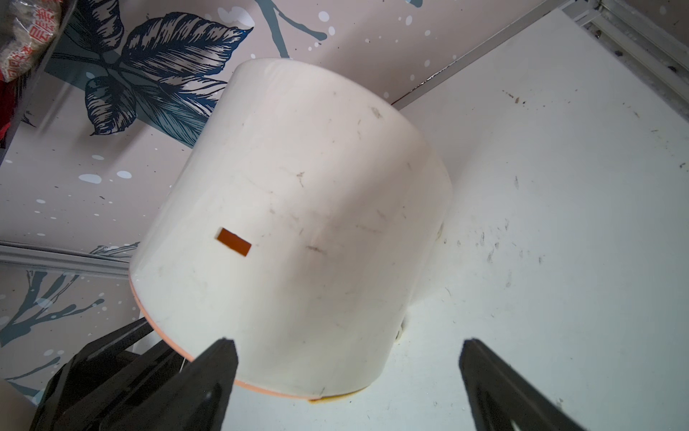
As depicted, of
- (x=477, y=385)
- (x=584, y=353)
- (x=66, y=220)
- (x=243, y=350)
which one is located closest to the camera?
(x=477, y=385)

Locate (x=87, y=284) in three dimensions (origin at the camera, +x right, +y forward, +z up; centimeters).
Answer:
(-74.1, 69.3, -19.2)

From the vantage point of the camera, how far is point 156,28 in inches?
12.65

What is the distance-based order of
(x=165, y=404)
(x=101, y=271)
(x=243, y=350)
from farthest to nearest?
(x=101, y=271) → (x=243, y=350) → (x=165, y=404)

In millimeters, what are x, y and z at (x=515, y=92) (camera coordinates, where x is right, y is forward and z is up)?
(221, 314, 145)

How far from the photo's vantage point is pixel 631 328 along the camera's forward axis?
20.4cm

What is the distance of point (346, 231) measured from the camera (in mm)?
139

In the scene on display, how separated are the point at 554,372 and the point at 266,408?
1.244ft

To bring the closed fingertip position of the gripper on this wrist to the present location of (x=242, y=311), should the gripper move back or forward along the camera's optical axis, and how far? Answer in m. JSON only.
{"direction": "forward", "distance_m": 0.034}

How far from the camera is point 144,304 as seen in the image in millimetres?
139

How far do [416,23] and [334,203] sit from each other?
1.197 ft

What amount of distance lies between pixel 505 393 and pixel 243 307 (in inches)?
4.64

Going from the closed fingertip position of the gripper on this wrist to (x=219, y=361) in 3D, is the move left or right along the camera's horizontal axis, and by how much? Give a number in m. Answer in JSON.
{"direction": "left", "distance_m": 0.046}

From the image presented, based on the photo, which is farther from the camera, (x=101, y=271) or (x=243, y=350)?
(x=101, y=271)

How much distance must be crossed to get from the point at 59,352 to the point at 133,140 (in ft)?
1.915

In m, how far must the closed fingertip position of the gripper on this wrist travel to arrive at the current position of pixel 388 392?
0.251

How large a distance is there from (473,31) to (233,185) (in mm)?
437

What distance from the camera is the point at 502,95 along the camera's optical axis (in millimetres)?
323

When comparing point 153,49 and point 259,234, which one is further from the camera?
point 153,49

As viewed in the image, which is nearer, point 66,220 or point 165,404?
point 165,404

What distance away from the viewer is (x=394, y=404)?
283 millimetres

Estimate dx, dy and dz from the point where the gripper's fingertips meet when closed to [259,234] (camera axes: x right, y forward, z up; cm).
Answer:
(-4.8, 3.9, 3.9)

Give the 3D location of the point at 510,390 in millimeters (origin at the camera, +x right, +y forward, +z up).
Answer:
(49, 72, -50)

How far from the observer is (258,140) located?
0.465 feet

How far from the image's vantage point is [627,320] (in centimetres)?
20.6

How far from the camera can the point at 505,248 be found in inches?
10.61

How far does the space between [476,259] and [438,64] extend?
315 millimetres
